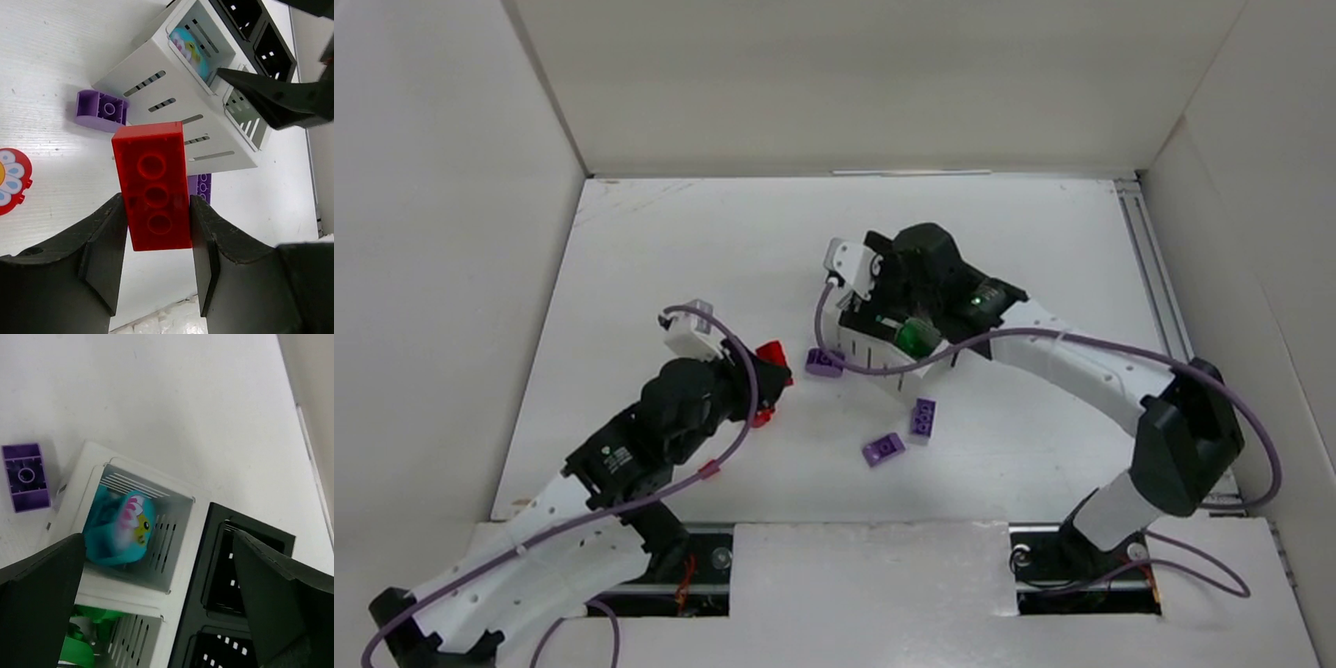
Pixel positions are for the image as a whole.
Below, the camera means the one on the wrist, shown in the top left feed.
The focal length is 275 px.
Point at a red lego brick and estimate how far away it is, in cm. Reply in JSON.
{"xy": [151, 183], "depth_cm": 13.2}
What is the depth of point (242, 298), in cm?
5.5
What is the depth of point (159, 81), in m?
0.282
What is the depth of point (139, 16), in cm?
40.3
